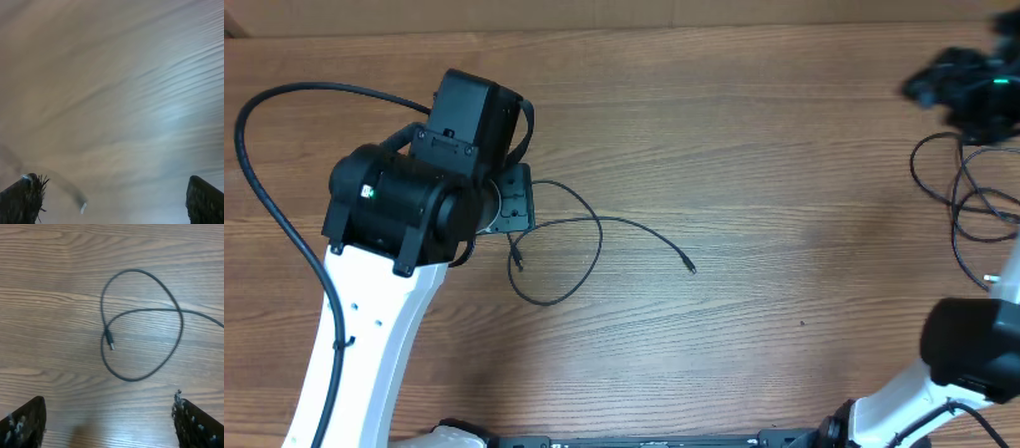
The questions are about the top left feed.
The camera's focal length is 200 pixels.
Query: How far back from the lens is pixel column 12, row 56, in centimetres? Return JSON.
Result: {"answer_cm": 51.0}
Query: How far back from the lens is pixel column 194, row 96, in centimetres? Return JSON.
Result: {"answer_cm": 33.8}
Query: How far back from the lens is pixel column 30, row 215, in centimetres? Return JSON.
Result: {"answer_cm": 8.3}
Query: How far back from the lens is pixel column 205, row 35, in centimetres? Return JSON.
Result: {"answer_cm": 32.7}
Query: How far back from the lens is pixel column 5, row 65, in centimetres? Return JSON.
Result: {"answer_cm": 52.0}
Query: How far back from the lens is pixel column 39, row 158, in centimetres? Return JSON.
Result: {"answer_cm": 48.8}
